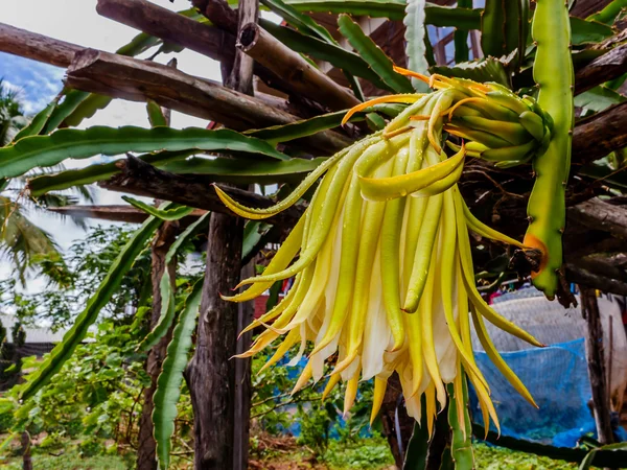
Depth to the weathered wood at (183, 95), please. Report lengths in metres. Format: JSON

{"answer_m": 1.194}

